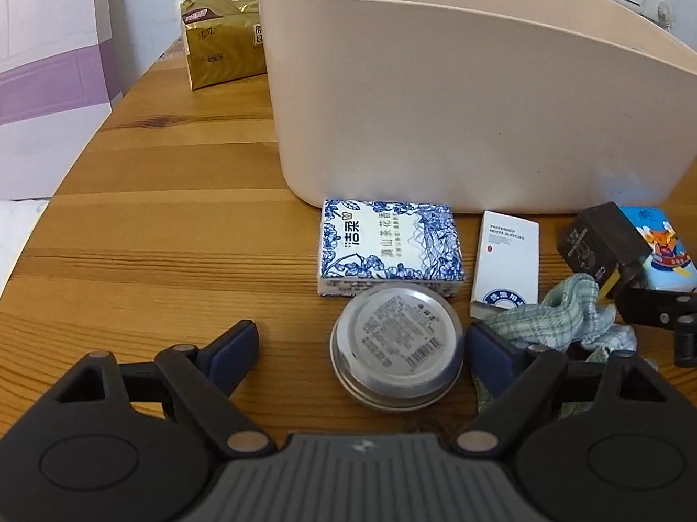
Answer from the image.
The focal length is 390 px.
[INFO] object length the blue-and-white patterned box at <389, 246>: 63 mm
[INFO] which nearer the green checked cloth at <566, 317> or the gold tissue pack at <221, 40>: The green checked cloth
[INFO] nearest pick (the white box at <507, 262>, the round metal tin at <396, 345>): The round metal tin
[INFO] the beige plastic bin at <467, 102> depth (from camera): 146 mm
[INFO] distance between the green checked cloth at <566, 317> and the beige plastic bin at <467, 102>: 94 mm
